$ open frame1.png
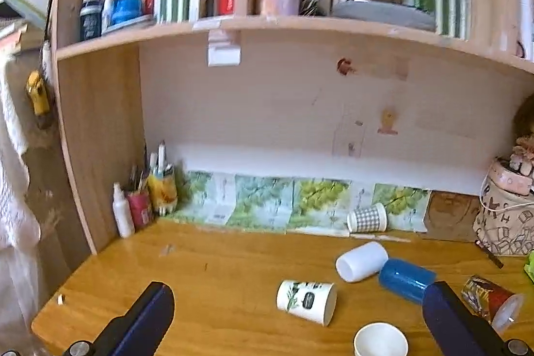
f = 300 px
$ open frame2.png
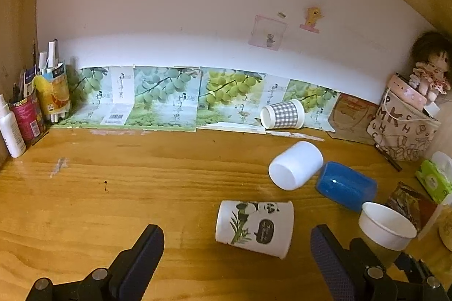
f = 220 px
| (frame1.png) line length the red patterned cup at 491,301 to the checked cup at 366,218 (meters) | 0.35 |
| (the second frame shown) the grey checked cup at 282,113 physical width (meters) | 0.06 |
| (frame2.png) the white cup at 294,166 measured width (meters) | 0.06 |
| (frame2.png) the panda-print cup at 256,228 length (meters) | 0.08 |
